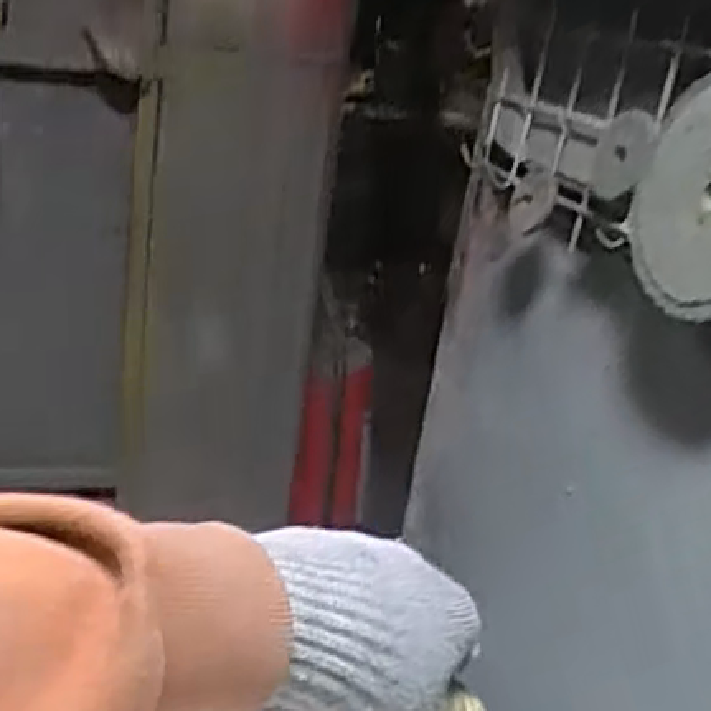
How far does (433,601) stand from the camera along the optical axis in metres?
0.351

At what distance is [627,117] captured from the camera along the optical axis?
67.6 cm

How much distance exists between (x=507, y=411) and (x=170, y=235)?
87.5 cm

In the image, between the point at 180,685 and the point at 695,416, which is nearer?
the point at 180,685

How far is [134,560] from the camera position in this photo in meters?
0.275

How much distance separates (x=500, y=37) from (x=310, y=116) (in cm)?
69.0

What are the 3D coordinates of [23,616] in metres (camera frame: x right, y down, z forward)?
(-0.087, 0.068, 0.262)

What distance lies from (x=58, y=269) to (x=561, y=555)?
1.085 m

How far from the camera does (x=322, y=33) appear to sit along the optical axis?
4.722 feet

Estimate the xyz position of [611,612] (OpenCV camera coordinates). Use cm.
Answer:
(18.2, 18.5, 75.8)

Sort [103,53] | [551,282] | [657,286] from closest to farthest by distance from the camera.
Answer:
[657,286] < [551,282] < [103,53]

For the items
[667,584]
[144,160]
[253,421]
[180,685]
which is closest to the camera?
[180,685]

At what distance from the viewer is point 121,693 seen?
260 millimetres

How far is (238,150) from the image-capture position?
1.478m

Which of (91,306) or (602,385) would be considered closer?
(602,385)

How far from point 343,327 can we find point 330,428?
0.506ft

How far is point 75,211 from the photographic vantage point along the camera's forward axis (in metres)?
1.526

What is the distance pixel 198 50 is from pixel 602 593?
0.815 metres

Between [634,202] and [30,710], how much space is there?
49.7 centimetres

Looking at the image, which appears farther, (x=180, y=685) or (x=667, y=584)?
(x=667, y=584)

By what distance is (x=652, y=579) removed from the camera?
72.3cm

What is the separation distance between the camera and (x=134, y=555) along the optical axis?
27.6 cm

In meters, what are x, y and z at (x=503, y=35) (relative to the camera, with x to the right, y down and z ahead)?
(0.111, -0.243, 0.841)
